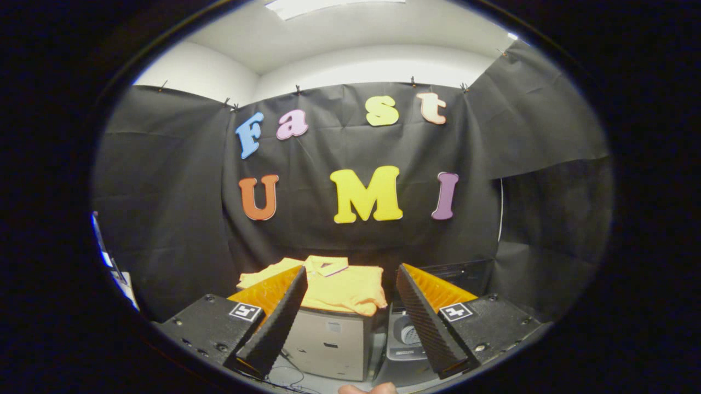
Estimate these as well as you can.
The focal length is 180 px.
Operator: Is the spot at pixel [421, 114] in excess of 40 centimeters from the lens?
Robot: yes
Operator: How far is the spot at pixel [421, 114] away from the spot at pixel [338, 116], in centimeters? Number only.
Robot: 52.4
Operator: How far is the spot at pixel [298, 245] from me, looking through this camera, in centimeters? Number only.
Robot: 108.2
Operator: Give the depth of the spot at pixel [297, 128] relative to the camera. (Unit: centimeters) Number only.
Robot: 104.9
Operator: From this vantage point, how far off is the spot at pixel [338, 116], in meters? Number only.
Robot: 1.006
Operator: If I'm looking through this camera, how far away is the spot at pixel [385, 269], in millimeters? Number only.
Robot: 1022
